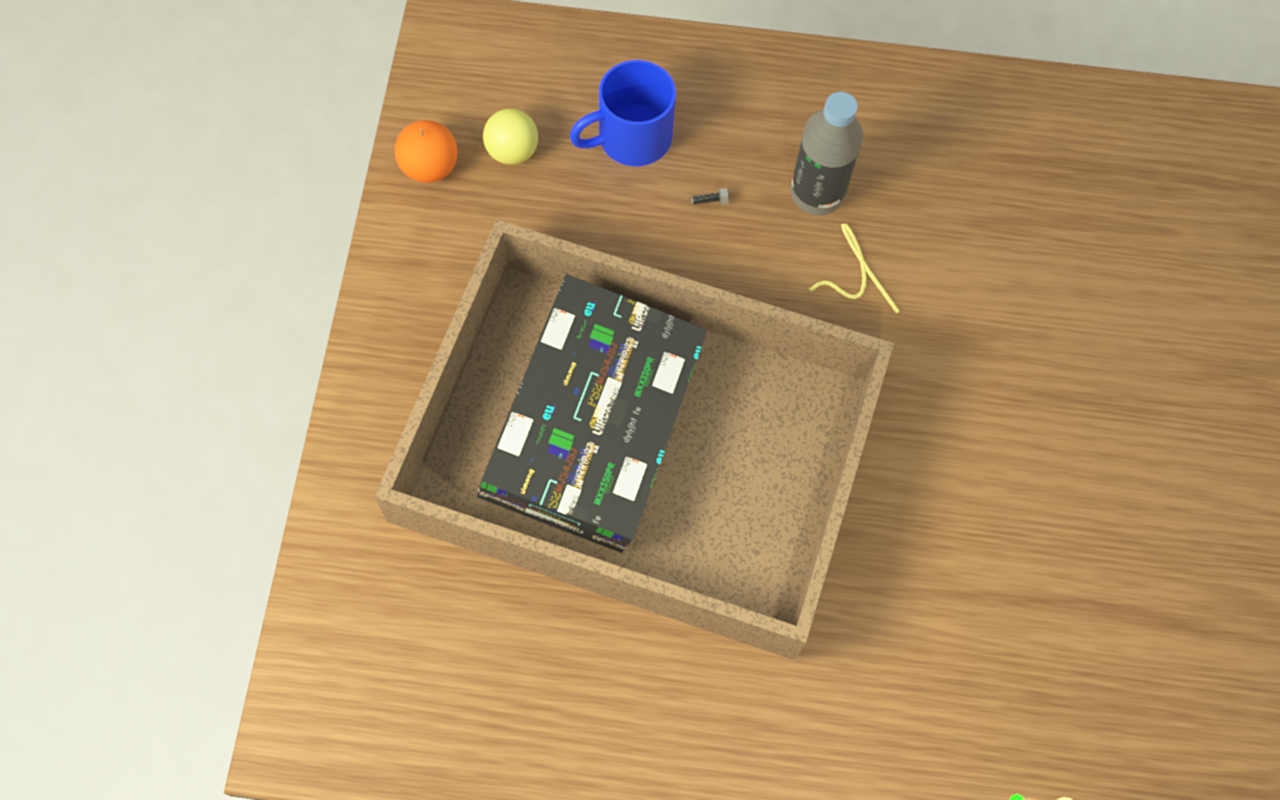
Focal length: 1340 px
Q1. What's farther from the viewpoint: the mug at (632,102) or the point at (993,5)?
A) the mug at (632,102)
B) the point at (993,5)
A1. B)

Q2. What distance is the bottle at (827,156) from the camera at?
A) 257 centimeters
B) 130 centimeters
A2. B)

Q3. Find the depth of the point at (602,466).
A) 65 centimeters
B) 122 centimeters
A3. B)

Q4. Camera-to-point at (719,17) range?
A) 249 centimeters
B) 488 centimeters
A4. A)

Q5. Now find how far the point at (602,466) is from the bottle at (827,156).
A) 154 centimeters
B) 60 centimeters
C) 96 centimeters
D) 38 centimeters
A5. D)

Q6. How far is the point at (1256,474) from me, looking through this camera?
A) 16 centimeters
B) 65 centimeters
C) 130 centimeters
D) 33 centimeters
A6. C)

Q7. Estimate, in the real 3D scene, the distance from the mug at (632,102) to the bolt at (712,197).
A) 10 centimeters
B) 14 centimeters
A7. B)

